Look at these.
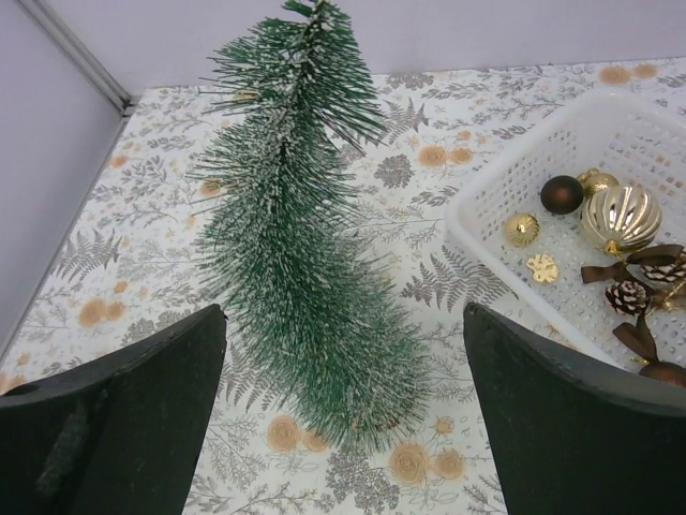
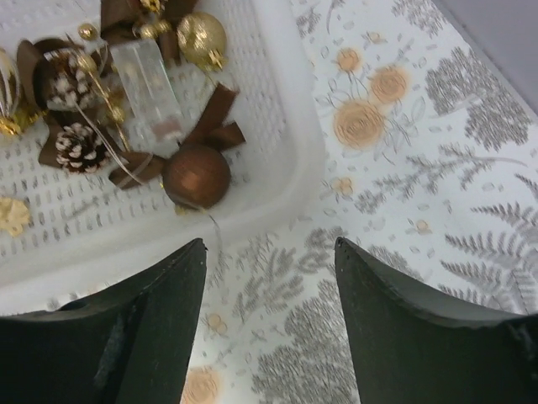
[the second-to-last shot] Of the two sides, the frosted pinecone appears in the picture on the right.
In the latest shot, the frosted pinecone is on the left.
